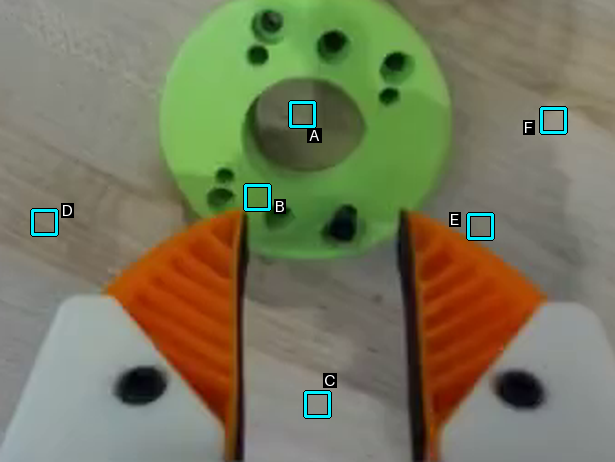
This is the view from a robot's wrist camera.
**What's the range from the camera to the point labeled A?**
Roughly 21.9 cm.

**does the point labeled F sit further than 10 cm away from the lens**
Yes.

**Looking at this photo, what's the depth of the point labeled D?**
Roughly 24.2 cm.

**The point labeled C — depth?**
Roughly 27.9 cm.

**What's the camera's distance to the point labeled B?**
Roughly 21.2 cm.

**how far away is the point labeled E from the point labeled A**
Roughly 7.6 cm.

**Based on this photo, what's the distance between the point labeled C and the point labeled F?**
Roughly 14.6 cm.

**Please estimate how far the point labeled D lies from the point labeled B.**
Roughly 8.4 cm.

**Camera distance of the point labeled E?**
Roughly 23.8 cm.

